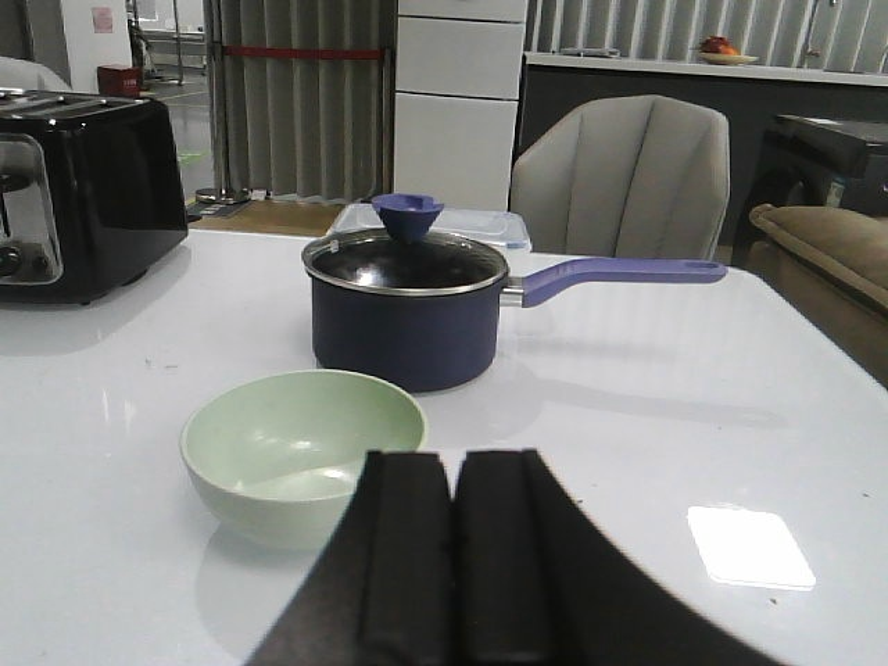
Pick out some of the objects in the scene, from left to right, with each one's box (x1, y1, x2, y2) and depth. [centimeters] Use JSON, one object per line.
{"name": "black toaster", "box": [0, 89, 187, 302], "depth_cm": 63.0}
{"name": "light green bowl", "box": [180, 369, 427, 548], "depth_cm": 45.1}
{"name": "dark blue saucepan", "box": [302, 229, 726, 393], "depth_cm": 50.6}
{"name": "beige chair", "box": [509, 96, 730, 259], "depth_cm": 156.5}
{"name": "brown cushion", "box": [751, 204, 888, 308], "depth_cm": 137.4}

